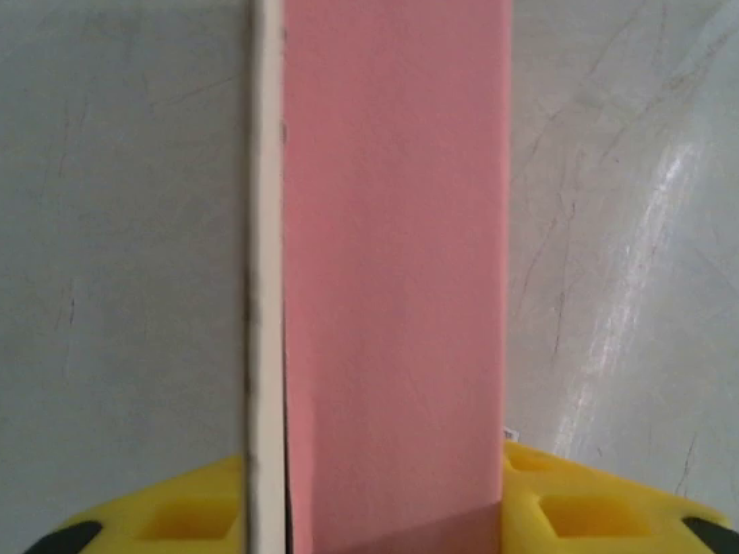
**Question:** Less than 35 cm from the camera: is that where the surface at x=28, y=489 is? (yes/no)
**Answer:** yes

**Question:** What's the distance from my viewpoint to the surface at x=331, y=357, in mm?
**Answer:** approximately 62 mm

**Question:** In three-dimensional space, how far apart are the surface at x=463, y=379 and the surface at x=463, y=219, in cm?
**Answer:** approximately 1.9 cm

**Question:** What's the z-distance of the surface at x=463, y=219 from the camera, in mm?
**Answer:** approximately 62 mm

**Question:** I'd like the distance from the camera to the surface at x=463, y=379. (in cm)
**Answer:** approximately 6.3 cm

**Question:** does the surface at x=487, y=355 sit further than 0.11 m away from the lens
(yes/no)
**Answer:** no

